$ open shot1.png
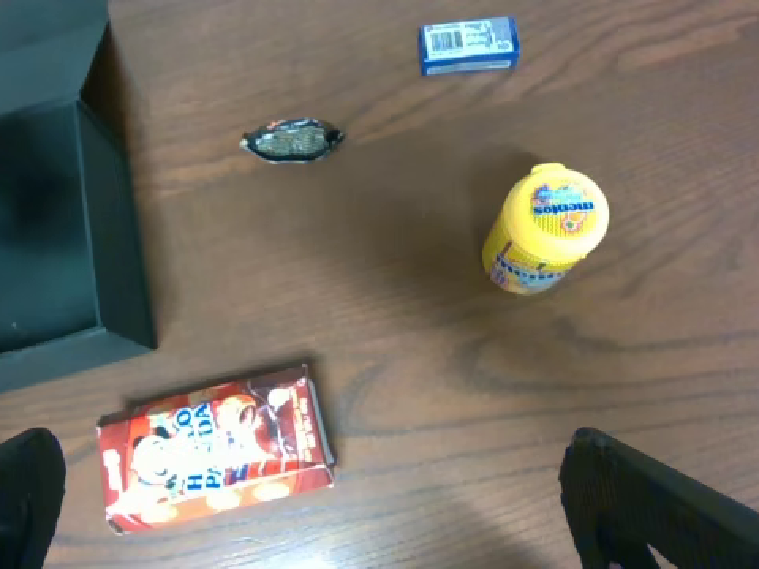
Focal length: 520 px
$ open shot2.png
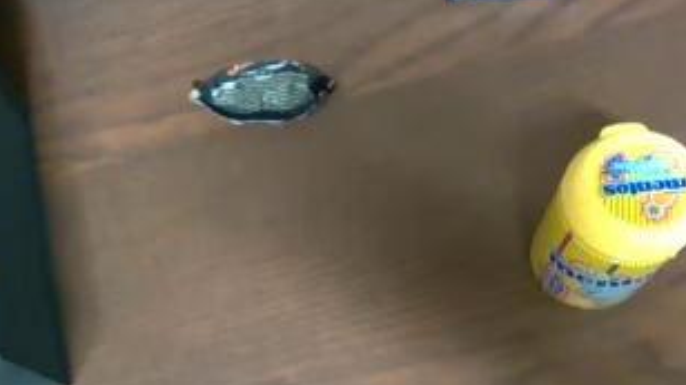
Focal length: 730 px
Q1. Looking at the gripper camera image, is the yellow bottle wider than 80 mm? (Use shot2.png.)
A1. no

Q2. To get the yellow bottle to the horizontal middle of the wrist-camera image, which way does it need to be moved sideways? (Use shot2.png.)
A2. left

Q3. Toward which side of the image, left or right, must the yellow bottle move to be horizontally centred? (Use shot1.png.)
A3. left

